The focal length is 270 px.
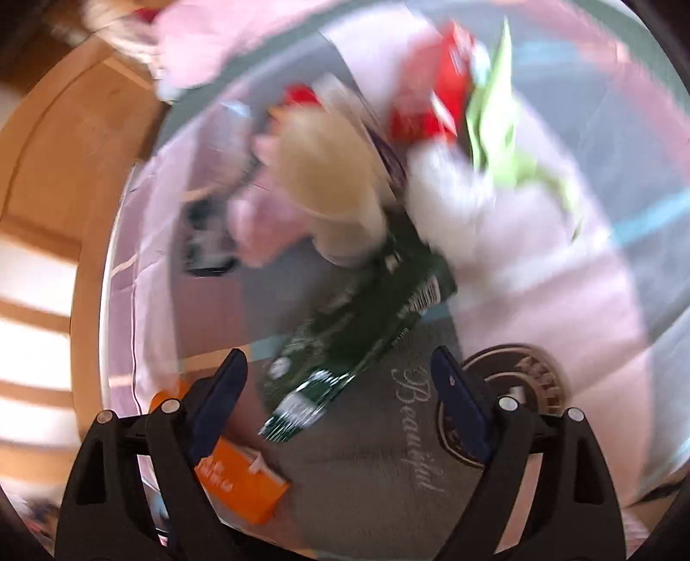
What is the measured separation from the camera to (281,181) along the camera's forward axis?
0.118 m

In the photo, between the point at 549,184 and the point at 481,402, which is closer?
the point at 481,402

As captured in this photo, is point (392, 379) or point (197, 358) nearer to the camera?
point (392, 379)

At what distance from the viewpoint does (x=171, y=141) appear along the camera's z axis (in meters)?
0.437

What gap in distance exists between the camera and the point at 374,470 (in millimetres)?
144

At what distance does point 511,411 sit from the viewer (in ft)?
0.212

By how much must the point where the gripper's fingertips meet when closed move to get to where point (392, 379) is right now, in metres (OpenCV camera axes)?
(0.030, 0.026, 0.027)

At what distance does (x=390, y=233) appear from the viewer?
17.2 centimetres

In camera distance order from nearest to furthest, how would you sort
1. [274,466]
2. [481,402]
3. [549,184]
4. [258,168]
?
[481,402], [549,184], [274,466], [258,168]

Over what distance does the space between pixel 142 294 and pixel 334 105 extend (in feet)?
1.197

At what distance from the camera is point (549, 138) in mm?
137

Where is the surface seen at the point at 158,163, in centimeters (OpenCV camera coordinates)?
(-39.8, -25.2, 43.2)

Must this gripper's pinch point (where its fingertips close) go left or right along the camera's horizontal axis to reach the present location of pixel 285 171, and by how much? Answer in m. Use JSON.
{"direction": "left", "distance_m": 0.028}

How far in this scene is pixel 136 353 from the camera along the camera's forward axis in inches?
11.78

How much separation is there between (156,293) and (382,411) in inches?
12.48

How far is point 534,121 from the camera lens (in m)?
0.144

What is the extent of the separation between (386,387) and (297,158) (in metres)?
0.141

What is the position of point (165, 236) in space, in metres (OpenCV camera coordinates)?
(-0.253, -0.062, 0.317)

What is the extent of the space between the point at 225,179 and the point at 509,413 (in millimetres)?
332

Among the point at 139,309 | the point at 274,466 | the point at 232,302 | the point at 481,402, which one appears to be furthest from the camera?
the point at 139,309

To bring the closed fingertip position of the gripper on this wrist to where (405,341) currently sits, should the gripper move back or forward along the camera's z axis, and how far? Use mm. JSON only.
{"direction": "forward", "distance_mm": 29}

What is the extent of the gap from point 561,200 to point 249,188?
21.4 centimetres

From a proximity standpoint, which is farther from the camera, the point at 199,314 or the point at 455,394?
the point at 199,314

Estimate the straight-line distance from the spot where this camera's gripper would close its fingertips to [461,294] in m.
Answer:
0.080

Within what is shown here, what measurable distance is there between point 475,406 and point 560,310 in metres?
0.103

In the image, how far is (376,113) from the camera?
8.23 inches

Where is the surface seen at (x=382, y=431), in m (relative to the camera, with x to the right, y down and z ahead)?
(0.026, 0.098, 0.150)
